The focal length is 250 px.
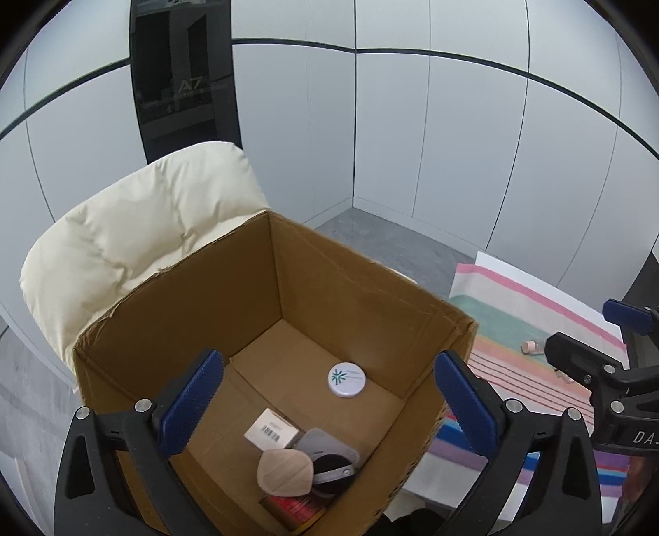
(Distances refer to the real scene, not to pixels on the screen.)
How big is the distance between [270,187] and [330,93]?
58.3cm

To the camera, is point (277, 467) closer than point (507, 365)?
Yes

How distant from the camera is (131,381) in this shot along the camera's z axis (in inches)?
8.74

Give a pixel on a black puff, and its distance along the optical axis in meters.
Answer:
[333,474], 0.225 meters

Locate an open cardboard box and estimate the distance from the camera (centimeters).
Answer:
(173,313), 25.1 centimeters

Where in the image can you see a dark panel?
[181, 74]

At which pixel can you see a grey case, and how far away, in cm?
(325, 447), 26.2 cm

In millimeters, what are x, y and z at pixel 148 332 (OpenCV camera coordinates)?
(-202, 60, 228)

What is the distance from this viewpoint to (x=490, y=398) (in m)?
0.065

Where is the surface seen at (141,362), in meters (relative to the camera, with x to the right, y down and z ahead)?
(-0.222, 0.099, 0.229)

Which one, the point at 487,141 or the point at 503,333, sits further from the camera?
the point at 487,141

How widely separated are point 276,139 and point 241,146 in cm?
17.3

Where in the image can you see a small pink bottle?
[531, 345]

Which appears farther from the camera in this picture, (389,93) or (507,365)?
(389,93)

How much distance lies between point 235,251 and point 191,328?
4.48 inches

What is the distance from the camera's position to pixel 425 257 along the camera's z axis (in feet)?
4.103

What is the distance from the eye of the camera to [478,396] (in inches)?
2.67

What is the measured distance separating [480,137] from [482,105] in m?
0.155

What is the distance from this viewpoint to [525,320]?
385 millimetres

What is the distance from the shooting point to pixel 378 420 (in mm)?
318

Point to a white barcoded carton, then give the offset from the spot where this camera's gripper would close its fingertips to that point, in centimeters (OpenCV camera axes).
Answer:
(271, 431), offset (-6.9, 15.1, 13.3)

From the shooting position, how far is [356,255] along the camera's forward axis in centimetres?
25.3

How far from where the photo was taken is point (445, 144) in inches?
39.49
